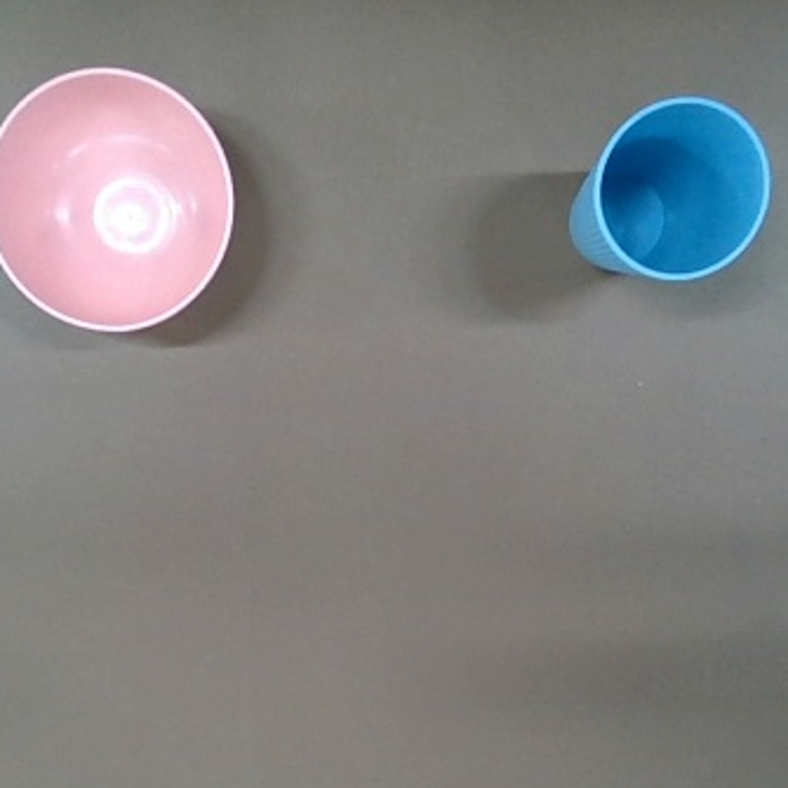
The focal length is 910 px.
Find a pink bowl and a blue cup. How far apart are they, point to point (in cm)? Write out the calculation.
Pink bowl: pixel (107, 175), depth ~ 51.8 cm
Blue cup: pixel (671, 208), depth ~ 51.1 cm
Offset in the image plane ~ 32.1 cm
Depth offset = 51.8 - 51.1 = 0.7 cm
Distance = sqrt(offset in the image plane**2 + depth offset**2) = sqrt(32.1**2 + 0.7**2) = 32.1 cm
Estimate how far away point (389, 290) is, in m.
0.539
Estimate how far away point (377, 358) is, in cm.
54.6
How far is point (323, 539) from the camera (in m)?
0.567
